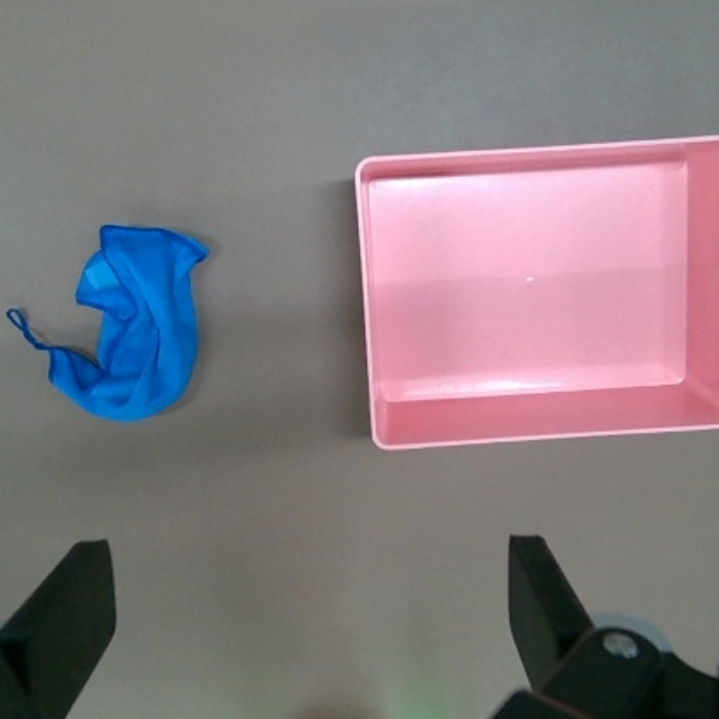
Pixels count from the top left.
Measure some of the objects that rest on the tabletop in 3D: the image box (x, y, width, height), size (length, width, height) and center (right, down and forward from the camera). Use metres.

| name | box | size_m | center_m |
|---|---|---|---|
| blue drawstring pouch | [7, 225, 201, 196] | [0.189, 0.161, 0.029] | [-0.213, -0.036, 0.630] |

